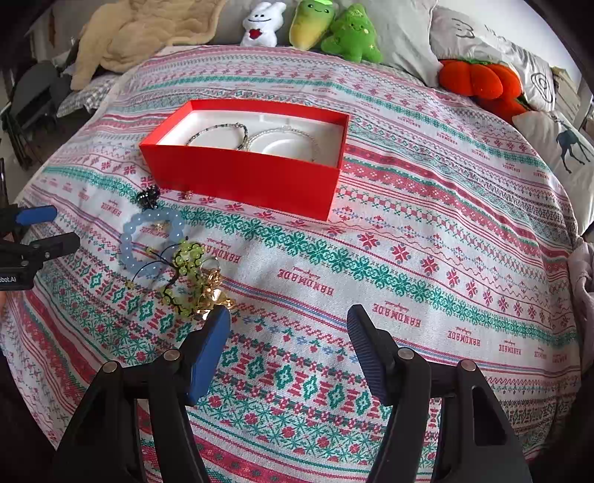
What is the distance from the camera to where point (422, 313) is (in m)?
0.14

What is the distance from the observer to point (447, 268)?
0.16 meters

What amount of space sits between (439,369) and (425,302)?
97 mm

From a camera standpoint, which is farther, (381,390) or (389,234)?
(389,234)

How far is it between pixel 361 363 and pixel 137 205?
23.2 centimetres

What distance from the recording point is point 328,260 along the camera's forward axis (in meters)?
0.17

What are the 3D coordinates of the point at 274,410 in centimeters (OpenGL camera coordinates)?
(-0.9, -8.9, -10.5)

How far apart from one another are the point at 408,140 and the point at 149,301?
14.00 inches

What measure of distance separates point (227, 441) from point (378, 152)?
11.77 inches

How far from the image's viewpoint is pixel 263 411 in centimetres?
10.3

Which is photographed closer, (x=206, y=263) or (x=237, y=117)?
(x=206, y=263)

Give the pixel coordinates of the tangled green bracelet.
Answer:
(185, 275)

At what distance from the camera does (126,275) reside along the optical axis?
0.15m

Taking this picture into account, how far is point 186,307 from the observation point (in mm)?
145

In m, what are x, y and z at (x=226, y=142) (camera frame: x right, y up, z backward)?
(-0.060, 0.102, -0.191)

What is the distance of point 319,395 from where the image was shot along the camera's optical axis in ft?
0.39

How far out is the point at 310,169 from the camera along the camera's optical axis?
14.8 centimetres

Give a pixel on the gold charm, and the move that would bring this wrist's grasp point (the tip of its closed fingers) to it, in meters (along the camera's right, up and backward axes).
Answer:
(215, 297), offset (-0.052, 0.005, -0.018)

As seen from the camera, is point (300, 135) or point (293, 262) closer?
point (293, 262)
